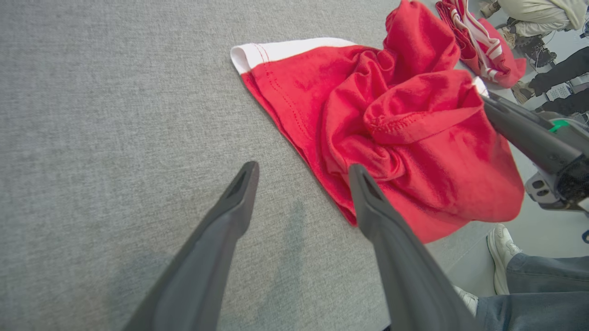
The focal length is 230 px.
The surface at (54, 27) — depth, in cm? A rough figure will do. Just the number.

11

Which sits further from the lens, the surface at (158, 89) or the surface at (93, 248)?

surface at (158, 89)

Less than 20 centimeters from the camera: is that where the surface at (70, 296) is?

Yes.

